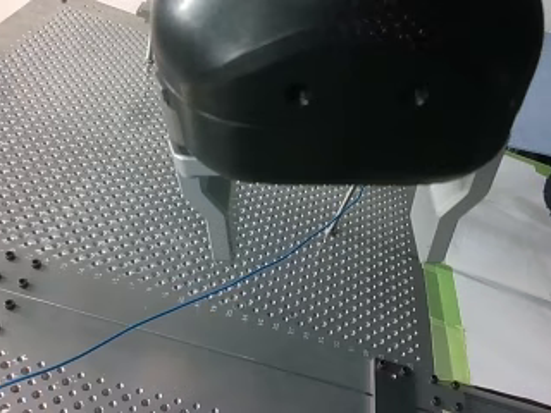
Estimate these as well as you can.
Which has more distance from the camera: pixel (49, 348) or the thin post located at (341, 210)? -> the thin post located at (341, 210)
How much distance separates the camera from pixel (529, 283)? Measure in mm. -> ~859mm
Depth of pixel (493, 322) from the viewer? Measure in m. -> ~0.76m
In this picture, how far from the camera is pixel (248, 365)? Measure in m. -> ~0.59m
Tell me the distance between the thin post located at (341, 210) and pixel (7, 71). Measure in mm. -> ~572mm
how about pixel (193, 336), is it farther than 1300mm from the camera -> no
